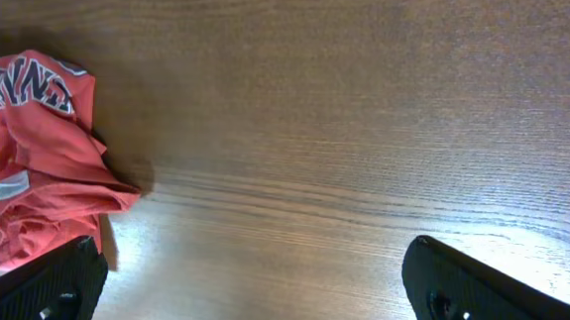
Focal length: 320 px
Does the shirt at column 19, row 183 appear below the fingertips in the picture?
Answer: no
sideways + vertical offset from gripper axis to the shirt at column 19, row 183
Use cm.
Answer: left 22.9 centimeters, then down 6.8 centimeters
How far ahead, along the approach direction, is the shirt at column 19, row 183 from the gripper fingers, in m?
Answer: 0.205 meters
